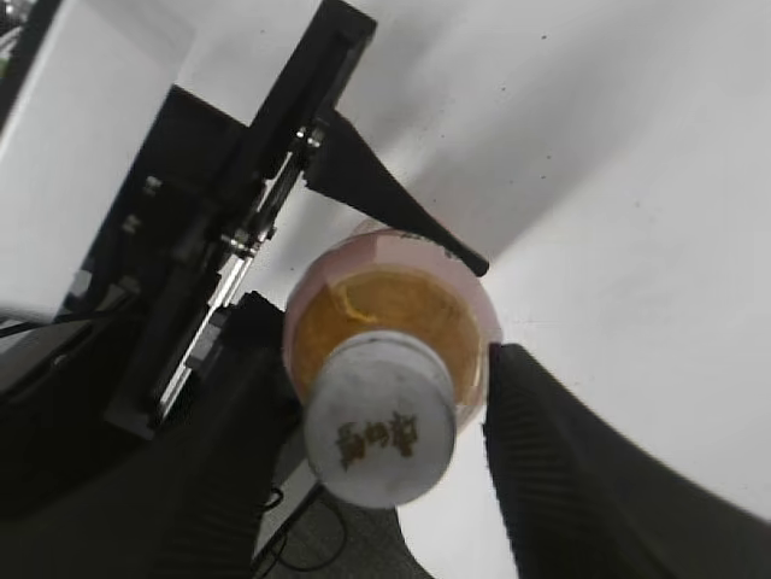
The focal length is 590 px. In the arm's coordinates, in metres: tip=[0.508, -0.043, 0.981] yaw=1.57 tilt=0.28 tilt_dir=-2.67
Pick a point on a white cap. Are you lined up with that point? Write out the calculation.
White cap: at (380, 416)
Where the gripper would land: (382, 391)
Offset right in the picture ≈ 0.001 m
Offset up in the picture ≈ 0.003 m
Picture right, in the arm's axes = (cos(yaw), sin(yaw)) = (cos(1.57), sin(1.57)) = (0.001, 1.000)
Picture up, in the arm's axes = (-sin(yaw), cos(yaw)) = (-1.000, 0.001)
Move = offset right * picture right + offset up * picture up = 0.001 * (0.001, 1.000) + 0.003 * (-1.000, 0.001) = (-0.003, 0.001) m
New position = tip + move = (0.508, -0.043) + (-0.003, 0.001) = (0.505, -0.042) m
Distance to move = sqrt((-0.003)^2 + 0.001^2) = 0.003 m
Lined up (within 0.02 m)? 0.003 < 0.02, so yes
